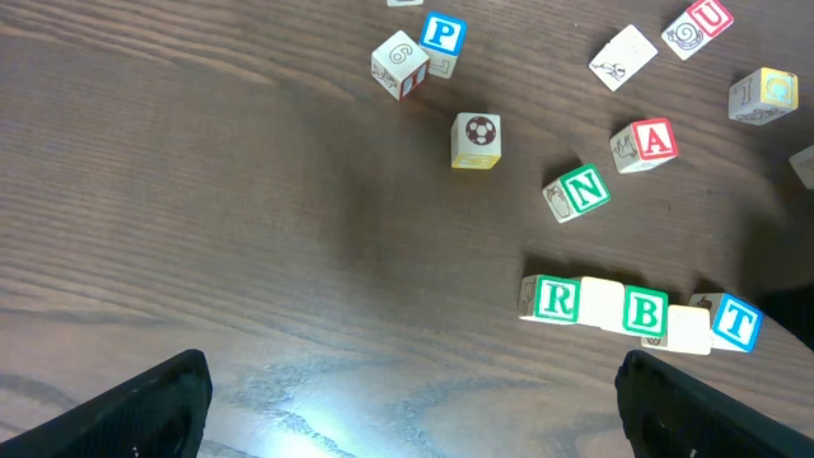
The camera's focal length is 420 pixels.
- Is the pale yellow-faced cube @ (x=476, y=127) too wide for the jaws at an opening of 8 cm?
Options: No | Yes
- No
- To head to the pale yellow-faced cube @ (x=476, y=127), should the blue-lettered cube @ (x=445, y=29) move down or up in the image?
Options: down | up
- down
